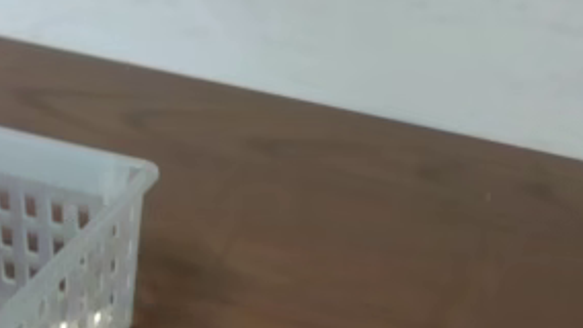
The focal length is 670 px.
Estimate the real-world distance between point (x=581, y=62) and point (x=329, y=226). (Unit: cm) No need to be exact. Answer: The Euclidean distance from point (x=581, y=62) to point (x=329, y=226) measures 27 cm.
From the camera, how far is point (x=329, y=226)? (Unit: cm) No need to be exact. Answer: The range from the camera to point (x=329, y=226) is 45 cm.
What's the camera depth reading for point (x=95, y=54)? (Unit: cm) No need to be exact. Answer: From the viewpoint of this photo, point (x=95, y=54) is 65 cm away.
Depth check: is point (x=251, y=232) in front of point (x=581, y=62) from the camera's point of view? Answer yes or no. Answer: yes
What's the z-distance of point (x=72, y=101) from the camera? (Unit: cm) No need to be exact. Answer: Relative to the camera, point (x=72, y=101) sits at a depth of 57 cm.
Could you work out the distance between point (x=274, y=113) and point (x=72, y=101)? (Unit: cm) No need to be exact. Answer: The direct distance between point (x=274, y=113) and point (x=72, y=101) works out to 16 cm.
